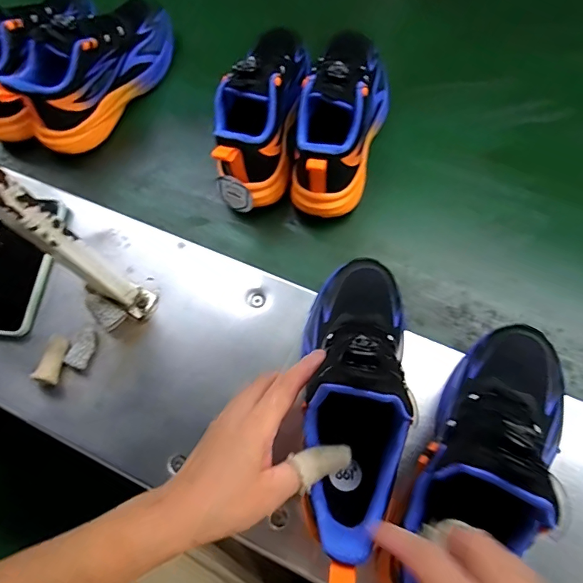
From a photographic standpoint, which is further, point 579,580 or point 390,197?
point 390,197

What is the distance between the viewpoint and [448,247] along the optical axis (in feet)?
1.616

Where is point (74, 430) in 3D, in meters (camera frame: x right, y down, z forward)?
(-0.211, 0.135, 0.434)

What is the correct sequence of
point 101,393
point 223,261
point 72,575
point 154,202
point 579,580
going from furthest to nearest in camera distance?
1. point 154,202
2. point 223,261
3. point 101,393
4. point 579,580
5. point 72,575

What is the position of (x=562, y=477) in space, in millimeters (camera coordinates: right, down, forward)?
(241, 166, 398)

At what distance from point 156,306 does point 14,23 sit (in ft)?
1.256

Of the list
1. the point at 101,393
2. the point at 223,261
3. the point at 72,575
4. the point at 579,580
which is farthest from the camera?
the point at 223,261

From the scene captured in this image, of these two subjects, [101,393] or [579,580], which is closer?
[579,580]

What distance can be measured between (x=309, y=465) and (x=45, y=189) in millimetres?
468

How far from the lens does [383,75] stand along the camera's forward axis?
538mm

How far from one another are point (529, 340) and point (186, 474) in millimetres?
293

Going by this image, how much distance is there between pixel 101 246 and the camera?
1.641 feet

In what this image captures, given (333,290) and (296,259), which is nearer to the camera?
(333,290)

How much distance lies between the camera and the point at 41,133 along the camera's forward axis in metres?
0.546

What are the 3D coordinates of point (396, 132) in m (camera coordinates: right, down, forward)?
(0.130, -0.197, 0.555)

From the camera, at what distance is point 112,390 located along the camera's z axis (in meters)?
0.446

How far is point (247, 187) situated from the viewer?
0.482 metres

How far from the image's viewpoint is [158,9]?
606 millimetres

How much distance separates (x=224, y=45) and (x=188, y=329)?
0.417 m

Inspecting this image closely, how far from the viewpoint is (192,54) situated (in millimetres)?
633

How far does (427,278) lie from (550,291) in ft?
0.427

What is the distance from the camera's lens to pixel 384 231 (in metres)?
0.506

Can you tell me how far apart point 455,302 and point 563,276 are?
0.408 feet
